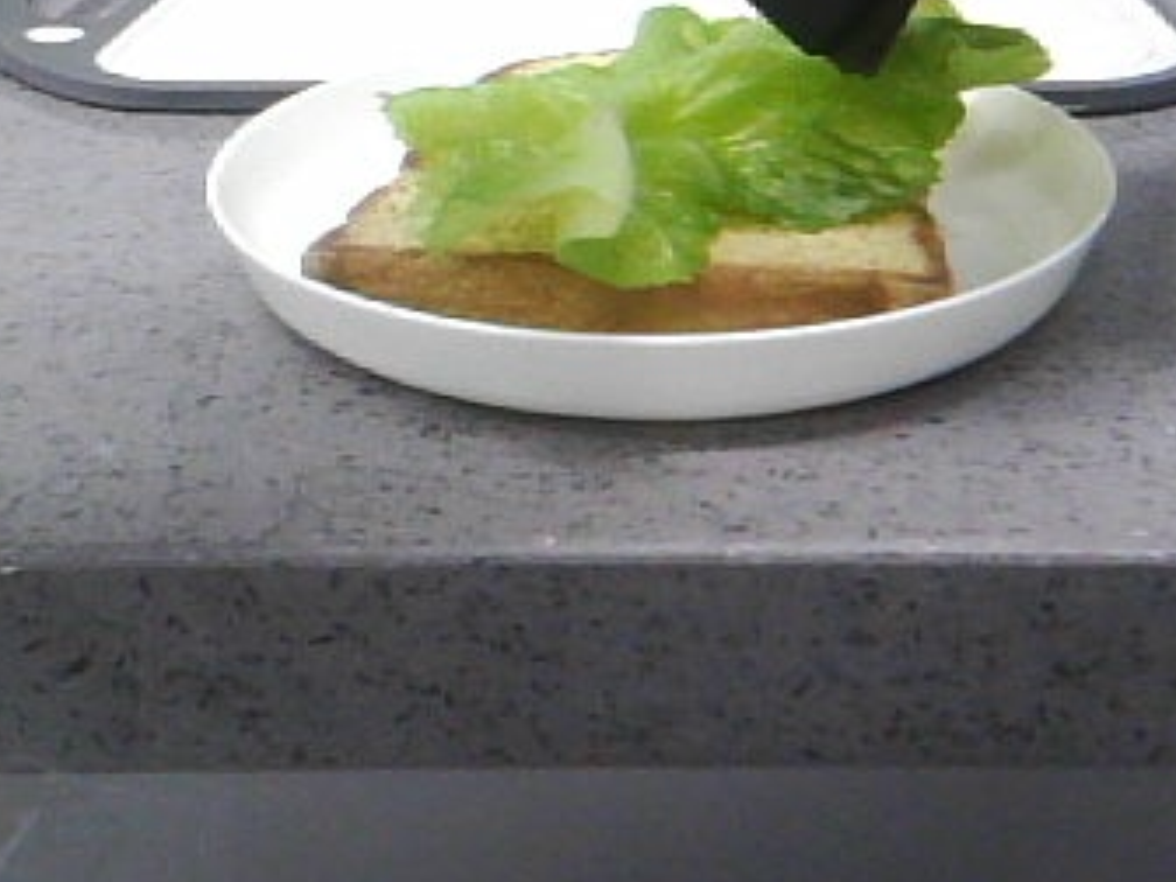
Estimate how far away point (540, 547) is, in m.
0.260
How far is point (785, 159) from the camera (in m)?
0.334
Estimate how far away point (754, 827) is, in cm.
30.3
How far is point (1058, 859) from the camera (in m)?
0.307
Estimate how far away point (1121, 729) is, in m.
0.271
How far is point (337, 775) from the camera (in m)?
0.298
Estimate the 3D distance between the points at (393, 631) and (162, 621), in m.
0.035
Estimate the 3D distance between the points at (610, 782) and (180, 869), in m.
0.079
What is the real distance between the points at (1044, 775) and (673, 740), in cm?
7.2
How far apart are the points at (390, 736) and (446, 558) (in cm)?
3.3
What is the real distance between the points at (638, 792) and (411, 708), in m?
0.052
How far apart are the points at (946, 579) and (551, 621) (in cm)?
6.0
